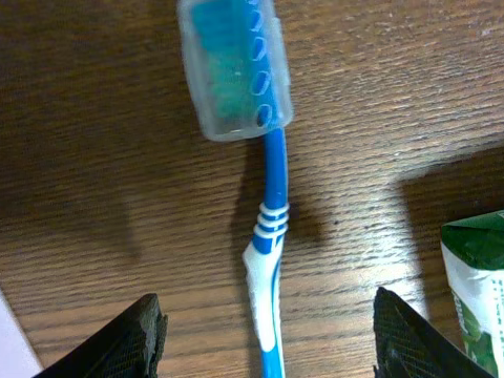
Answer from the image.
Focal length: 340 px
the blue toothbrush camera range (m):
0.078
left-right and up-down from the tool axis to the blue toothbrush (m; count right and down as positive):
[-0.005, -0.072]
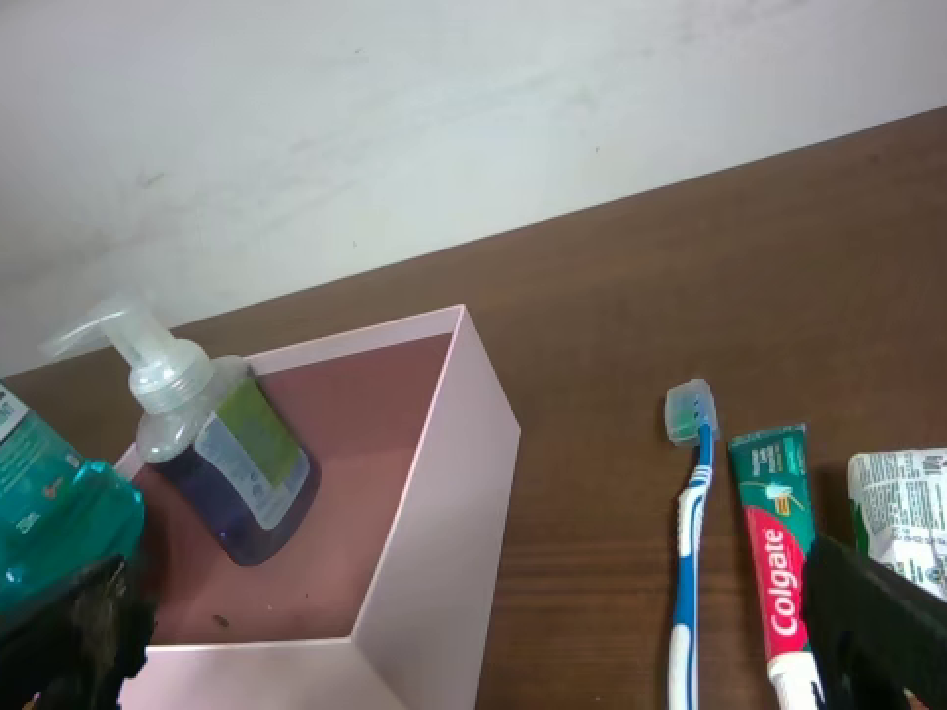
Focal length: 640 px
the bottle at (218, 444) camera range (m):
0.344
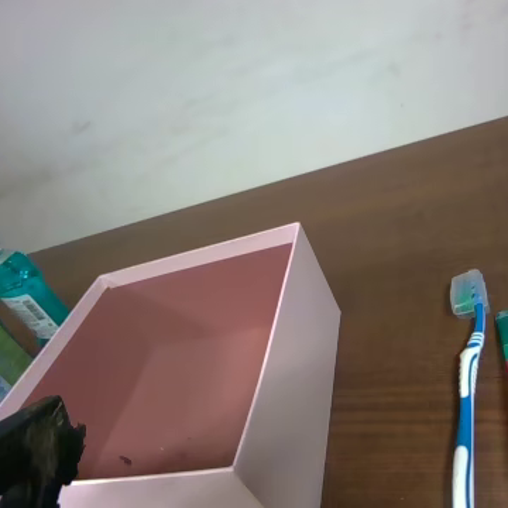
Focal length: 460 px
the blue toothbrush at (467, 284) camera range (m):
0.331
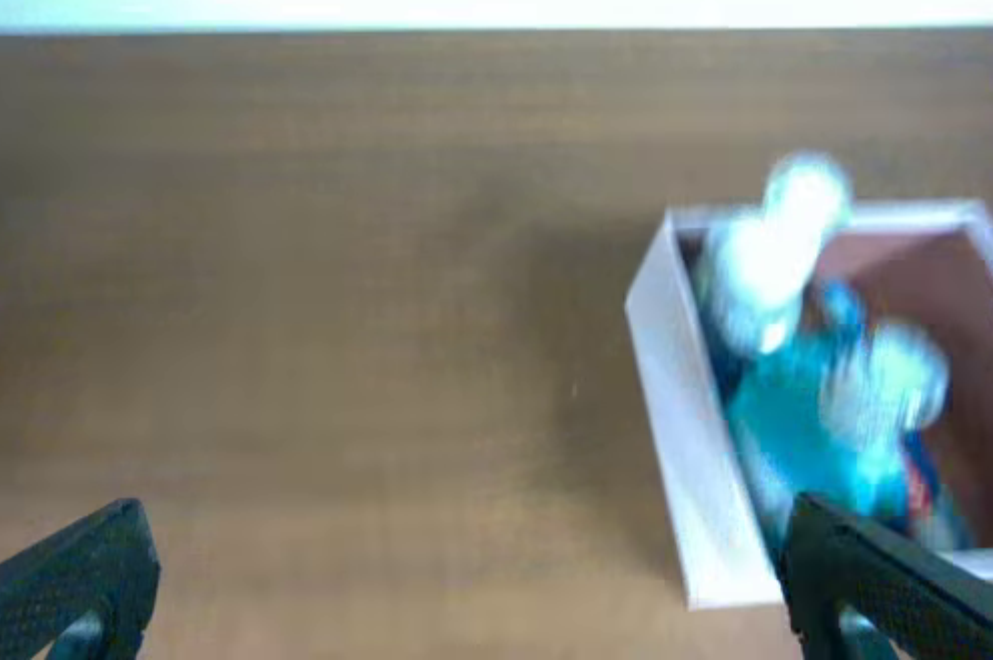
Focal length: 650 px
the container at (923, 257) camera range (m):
0.407
